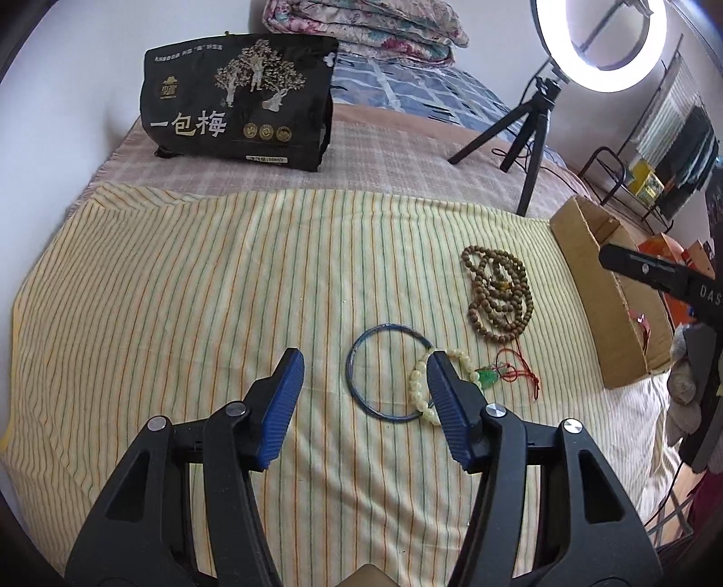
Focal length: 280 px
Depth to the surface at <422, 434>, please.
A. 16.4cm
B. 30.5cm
A
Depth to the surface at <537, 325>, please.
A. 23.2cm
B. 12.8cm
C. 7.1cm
A
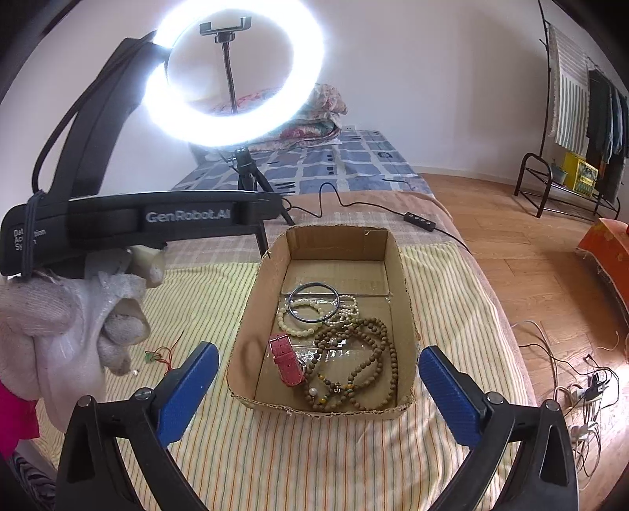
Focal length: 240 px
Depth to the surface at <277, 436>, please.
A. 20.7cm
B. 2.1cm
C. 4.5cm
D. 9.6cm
A
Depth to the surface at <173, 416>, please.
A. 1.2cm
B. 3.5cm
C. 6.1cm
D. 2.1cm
C
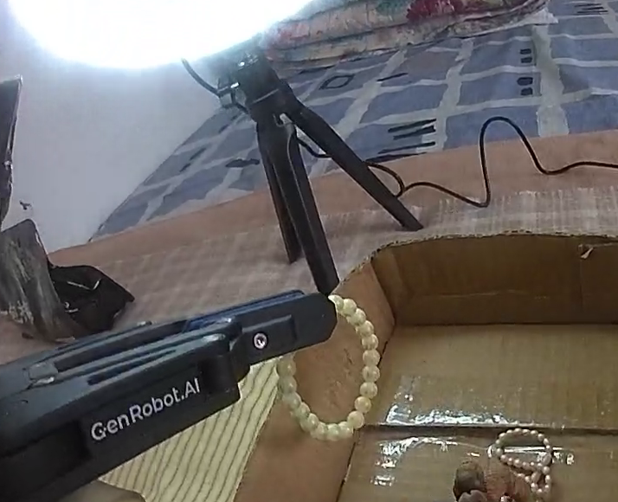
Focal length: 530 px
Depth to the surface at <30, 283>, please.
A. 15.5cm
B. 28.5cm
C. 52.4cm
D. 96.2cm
C
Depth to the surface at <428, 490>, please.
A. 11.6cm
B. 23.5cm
B
